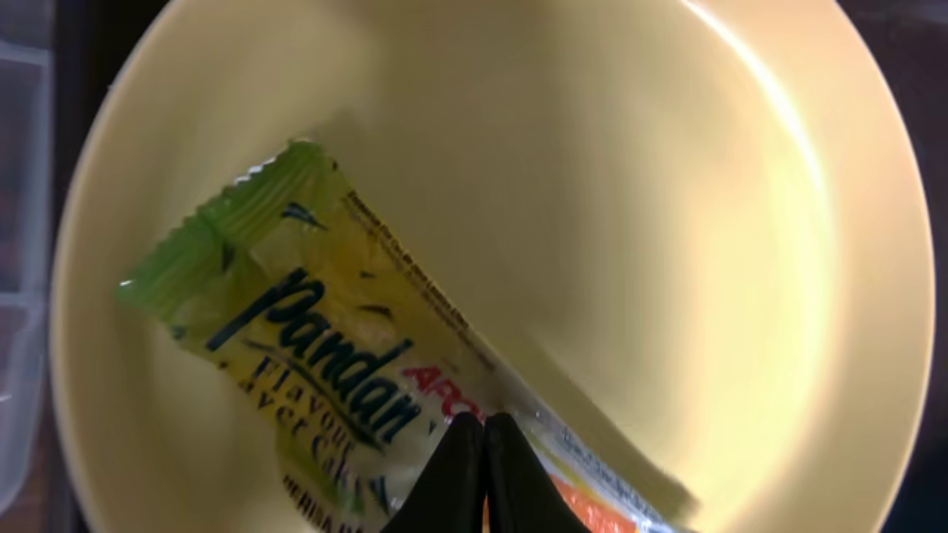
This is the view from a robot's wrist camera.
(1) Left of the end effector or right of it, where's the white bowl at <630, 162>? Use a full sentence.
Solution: In this image, the white bowl at <630, 162> sits on the gripper's right.
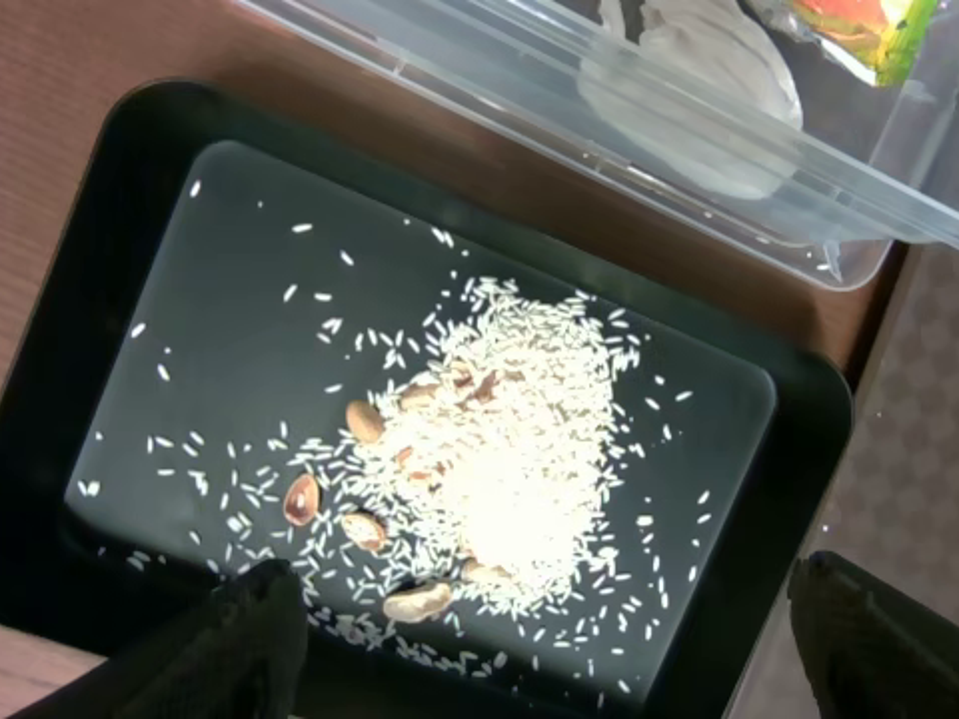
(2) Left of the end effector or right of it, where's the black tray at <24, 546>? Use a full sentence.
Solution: In this image, the black tray at <24, 546> sits on the gripper's left.
